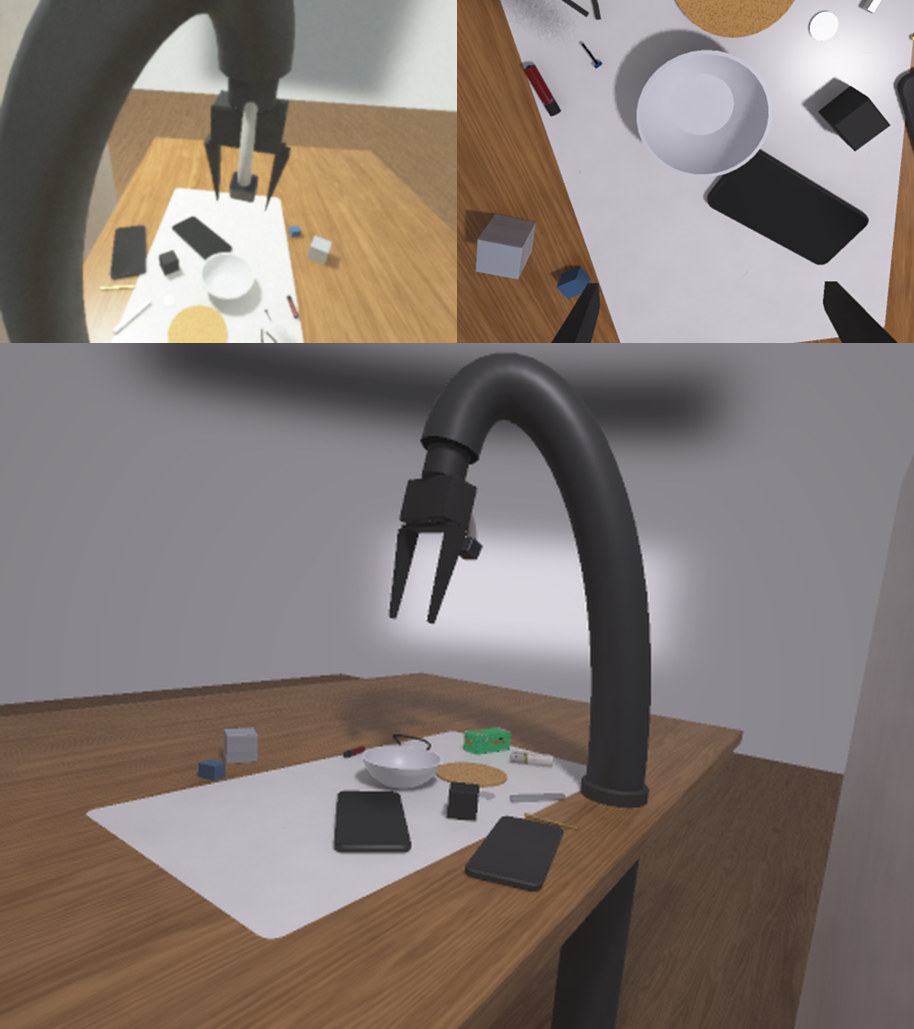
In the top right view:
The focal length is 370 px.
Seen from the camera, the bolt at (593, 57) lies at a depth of 0.29m.
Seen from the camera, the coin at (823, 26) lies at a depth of 0.29m.
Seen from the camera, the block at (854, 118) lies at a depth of 0.29m.
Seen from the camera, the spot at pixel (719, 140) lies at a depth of 0.33m.
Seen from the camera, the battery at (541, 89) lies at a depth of 0.30m.
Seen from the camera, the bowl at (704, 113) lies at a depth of 0.32m.
